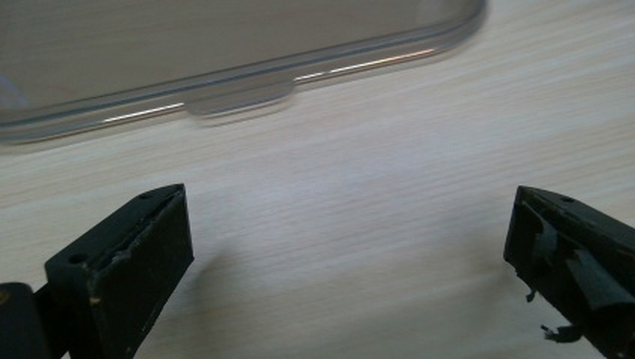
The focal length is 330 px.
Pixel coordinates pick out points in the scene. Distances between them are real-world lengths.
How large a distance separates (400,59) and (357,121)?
0.04 meters

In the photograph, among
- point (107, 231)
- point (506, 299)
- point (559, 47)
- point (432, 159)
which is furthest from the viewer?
point (559, 47)

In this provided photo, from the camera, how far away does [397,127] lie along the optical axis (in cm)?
12.7

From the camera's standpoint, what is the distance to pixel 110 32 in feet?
0.52

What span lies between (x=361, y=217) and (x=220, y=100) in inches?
2.95

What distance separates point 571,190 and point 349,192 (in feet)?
0.25

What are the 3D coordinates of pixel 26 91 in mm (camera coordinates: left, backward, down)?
(128, -141, -39)

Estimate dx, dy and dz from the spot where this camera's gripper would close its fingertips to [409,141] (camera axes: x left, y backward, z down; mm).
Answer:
(-26, -11, -22)

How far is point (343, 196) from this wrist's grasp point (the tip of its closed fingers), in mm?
3

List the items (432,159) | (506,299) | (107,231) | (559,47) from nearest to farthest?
(107,231), (506,299), (432,159), (559,47)

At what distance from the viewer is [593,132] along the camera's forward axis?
0.12 m

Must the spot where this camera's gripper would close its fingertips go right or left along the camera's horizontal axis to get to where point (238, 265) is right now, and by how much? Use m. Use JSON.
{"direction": "left", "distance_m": 0.035}

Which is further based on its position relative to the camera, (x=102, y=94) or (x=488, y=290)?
(x=102, y=94)

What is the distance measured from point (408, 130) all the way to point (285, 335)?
85 millimetres

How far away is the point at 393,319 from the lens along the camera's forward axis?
0.320ft

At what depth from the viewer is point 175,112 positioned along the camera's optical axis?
0.438ft

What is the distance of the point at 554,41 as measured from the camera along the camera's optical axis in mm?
144

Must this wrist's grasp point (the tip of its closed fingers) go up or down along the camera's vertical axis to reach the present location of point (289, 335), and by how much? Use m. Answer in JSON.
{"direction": "down", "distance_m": 0.039}

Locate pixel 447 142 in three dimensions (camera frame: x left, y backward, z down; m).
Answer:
(-0.049, -0.122, -0.014)

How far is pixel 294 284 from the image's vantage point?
103 mm

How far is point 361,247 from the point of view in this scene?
0.352ft

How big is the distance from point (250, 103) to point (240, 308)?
7.9cm

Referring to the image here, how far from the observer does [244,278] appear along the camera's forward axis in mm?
105

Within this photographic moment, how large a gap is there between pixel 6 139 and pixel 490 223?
186 mm

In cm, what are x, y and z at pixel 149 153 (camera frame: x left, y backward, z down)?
(6.5, -12.5, -1.0)

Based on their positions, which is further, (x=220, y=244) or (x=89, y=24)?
(x=89, y=24)
